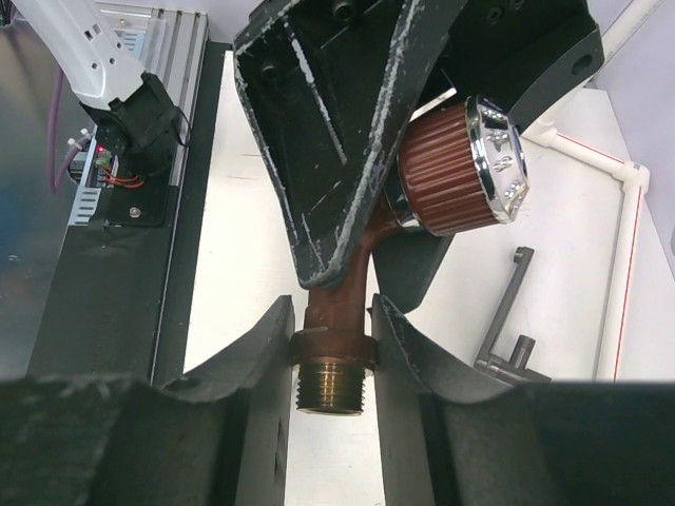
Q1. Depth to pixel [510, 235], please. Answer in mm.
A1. roughly 618 millimetres

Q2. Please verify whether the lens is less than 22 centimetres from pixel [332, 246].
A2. yep

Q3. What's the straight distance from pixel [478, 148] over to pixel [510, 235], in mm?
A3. roughly 558 millimetres

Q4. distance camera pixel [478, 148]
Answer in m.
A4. roughly 0.107 metres

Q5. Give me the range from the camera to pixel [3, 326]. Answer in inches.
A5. roughly 18.5 inches

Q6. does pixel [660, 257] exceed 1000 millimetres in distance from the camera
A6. nope

